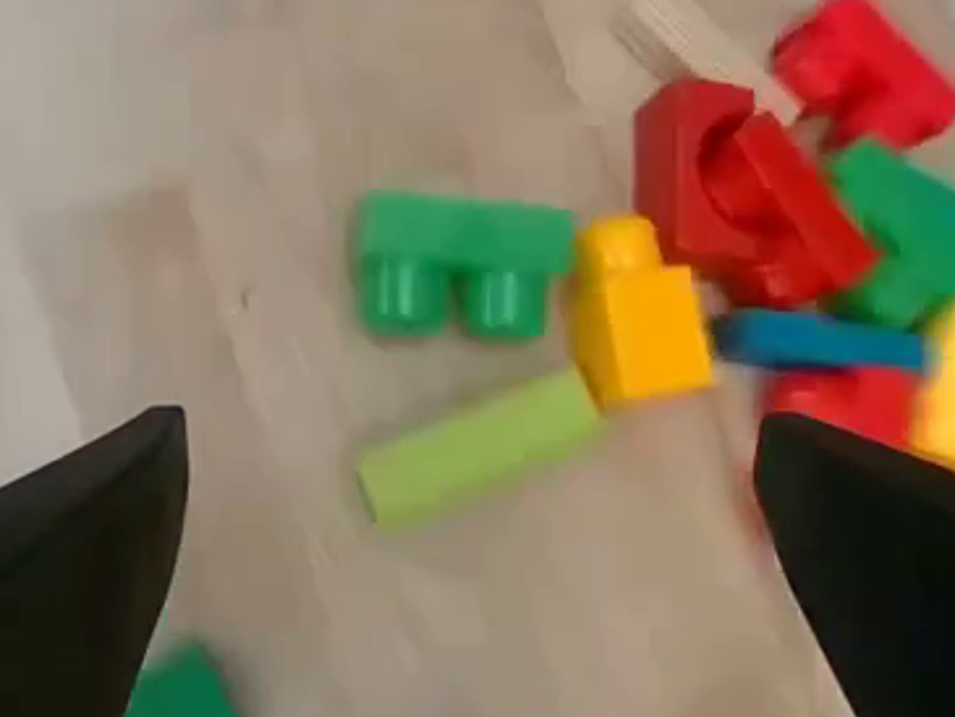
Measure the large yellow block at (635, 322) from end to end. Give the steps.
Physical span ≈ 5.6 cm
Edges: (615, 219), (650, 396)
Apparent span = √((650 - 615)² + (396 - 219)²) = 180 px
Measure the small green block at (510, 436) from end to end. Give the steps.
Physical span ≈ 7.2 cm
Edges: (368, 497), (592, 402)
Apparent span = √((592 - 368)² + (497 - 402)²) = 243 px
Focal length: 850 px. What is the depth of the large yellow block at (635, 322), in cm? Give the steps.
Depth = focal length · physical span / apparent span = 850 · 5.6 / 180 = 26.4 cm
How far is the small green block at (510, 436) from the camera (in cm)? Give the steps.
Depth = focal length · physical span / apparent span = 850 · 7.2 / 243 = 25.2 cm
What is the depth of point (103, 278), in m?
0.246
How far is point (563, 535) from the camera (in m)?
0.268
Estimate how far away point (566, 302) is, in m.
0.278
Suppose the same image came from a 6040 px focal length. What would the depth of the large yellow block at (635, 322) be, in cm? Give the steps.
Depth = focal length · physical span / apparent span = 6040 · 5.6 / 180 = 187.9 cm
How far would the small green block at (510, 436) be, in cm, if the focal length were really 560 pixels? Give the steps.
Depth = focal length · physical span / apparent span = 560 · 7.2 / 243 = 16.6 cm
